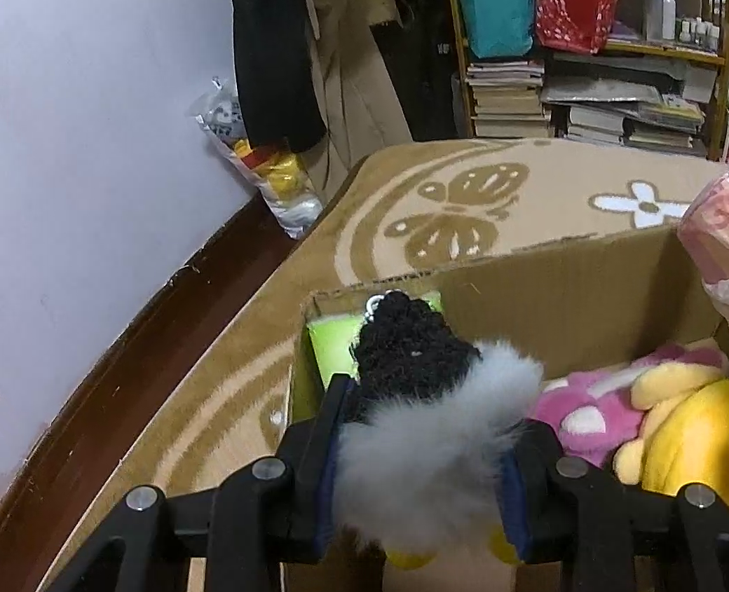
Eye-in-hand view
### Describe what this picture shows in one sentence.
A black two-jawed gripper holds a fluffy black and white item over an open cardboard box with soft toys in it, on a brown and beige patterned cloth surface.

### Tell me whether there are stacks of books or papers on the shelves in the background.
Yes, there are.

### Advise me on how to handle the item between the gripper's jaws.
Grip it gently but securely around its soft body, so the fluffy fibres aren't pulled or snagged.

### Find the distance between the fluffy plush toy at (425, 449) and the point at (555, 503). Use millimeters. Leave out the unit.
30

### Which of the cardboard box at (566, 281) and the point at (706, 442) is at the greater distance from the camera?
cardboard box

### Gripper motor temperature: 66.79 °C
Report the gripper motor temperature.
66.79 °C

